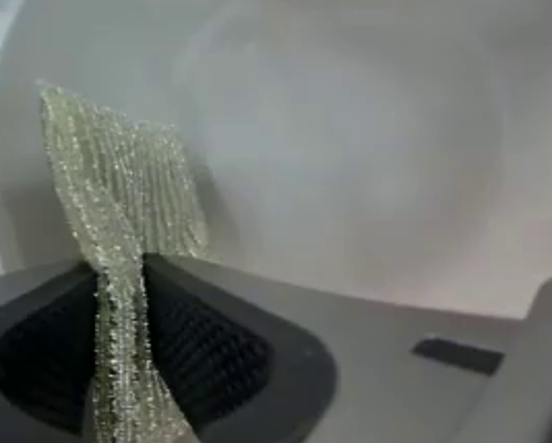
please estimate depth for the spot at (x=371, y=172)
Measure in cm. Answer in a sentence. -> The camera is 17.5 cm from the spot at (x=371, y=172).
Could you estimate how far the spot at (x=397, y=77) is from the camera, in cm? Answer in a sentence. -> It's 17.6 cm away.
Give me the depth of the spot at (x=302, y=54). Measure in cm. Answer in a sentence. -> The camera is 17.2 cm from the spot at (x=302, y=54).
